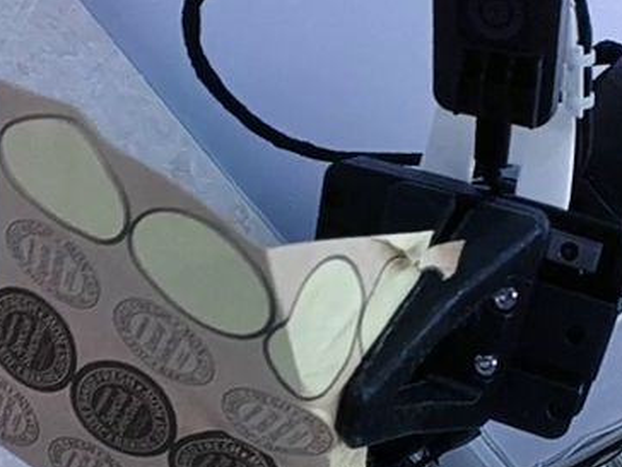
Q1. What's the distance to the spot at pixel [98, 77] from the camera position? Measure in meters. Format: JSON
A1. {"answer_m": 0.647}

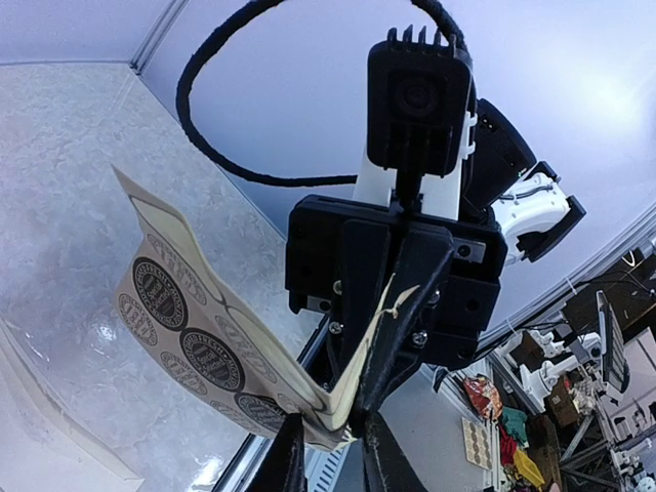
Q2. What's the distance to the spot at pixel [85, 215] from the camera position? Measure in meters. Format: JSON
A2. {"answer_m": 0.392}

